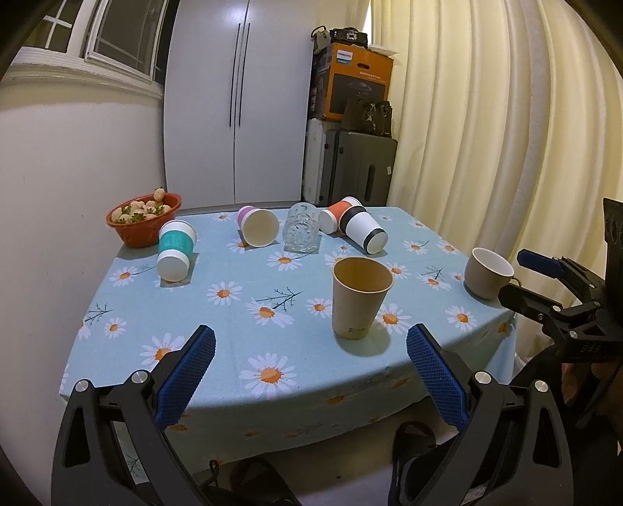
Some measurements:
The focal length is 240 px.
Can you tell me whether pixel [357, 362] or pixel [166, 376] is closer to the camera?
pixel [166, 376]
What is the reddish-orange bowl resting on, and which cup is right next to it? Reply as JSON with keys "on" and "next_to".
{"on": "table with a blue daisy tablecloth", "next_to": "white cup with a teal band"}
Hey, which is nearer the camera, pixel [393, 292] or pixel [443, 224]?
pixel [393, 292]
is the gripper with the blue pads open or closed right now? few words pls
open
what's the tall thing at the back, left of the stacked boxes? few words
light grey two-door cabinet
